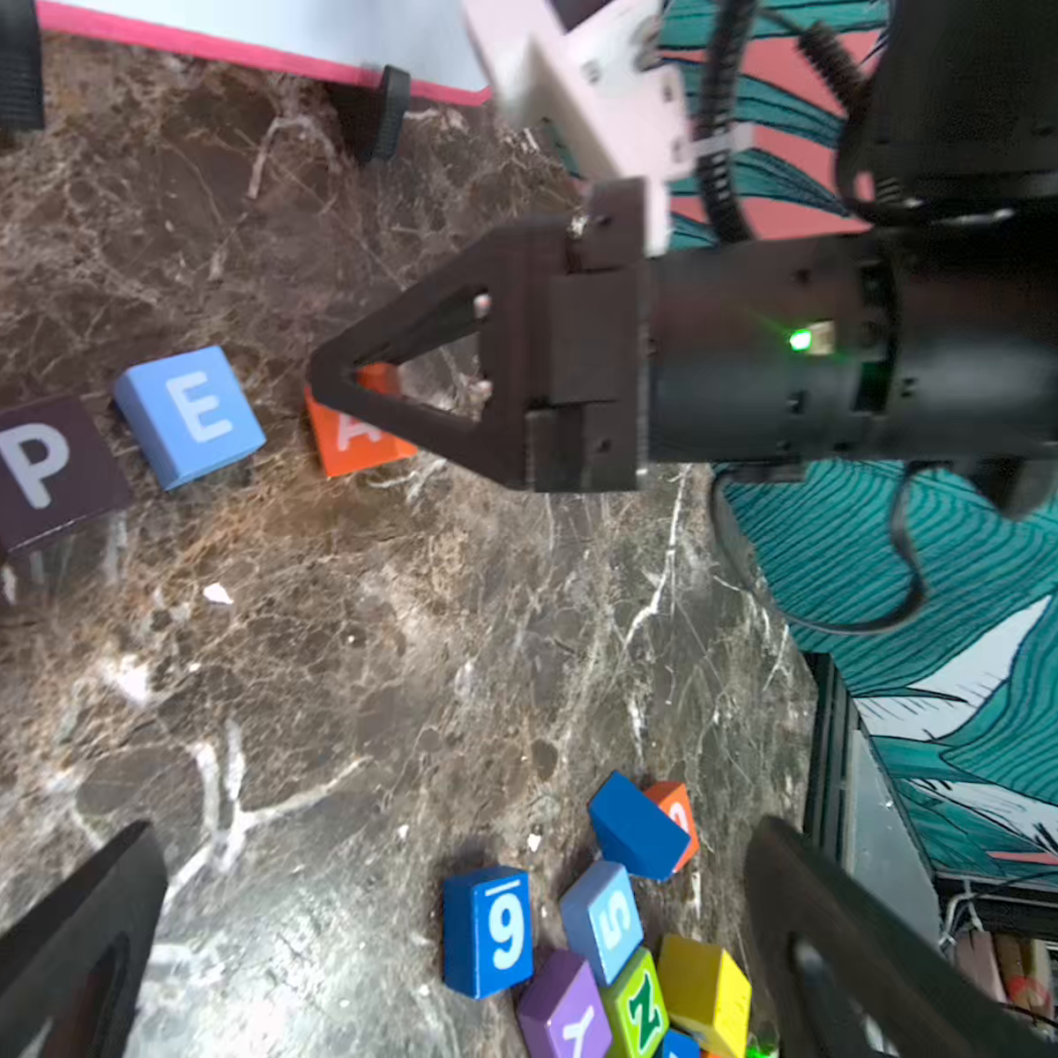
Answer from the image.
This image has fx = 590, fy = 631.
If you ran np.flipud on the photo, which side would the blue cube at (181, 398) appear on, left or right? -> left
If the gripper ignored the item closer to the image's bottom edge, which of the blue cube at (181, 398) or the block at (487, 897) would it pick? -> the blue cube
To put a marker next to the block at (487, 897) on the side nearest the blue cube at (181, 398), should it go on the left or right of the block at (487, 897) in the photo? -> left
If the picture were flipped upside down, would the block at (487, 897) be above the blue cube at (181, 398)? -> yes
